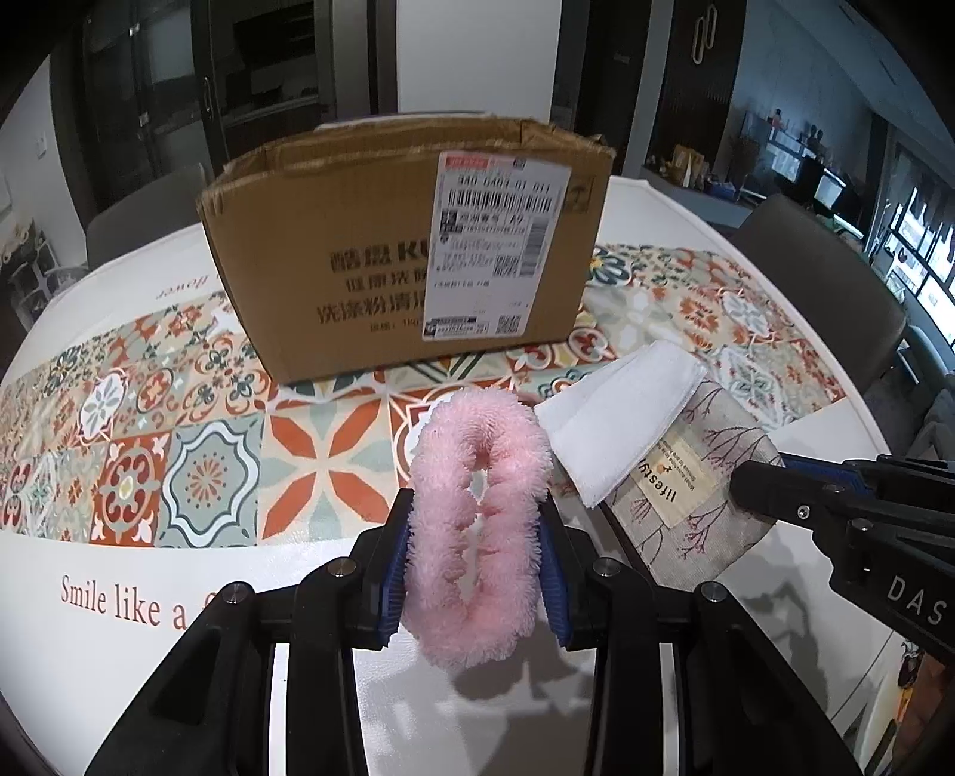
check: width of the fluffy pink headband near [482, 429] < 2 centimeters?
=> No
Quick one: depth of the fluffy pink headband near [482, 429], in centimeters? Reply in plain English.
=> The fluffy pink headband near [482, 429] lies at roughly 11.2 centimeters from the camera.
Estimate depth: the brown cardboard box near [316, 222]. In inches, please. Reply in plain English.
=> The range from the camera to the brown cardboard box near [316, 222] is 6.2 inches.
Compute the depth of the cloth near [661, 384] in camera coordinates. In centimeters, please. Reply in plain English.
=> The distance between the lens and the cloth near [661, 384] is 14.3 centimeters.
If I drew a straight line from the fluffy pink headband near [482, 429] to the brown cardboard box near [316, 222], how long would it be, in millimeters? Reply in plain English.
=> The real-world distance between the fluffy pink headband near [482, 429] and the brown cardboard box near [316, 222] is approximately 138 millimeters.
